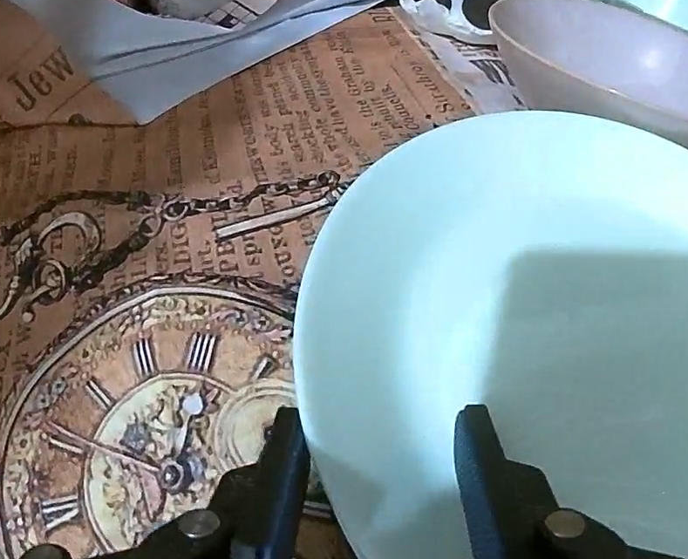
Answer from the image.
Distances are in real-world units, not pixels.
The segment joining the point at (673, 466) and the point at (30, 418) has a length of 183 mm.
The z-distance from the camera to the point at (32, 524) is 118 mm.
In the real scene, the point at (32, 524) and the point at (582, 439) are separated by 149 mm, point to point.
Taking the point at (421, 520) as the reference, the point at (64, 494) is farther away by 30 mm.
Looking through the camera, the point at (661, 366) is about 132 mm away.
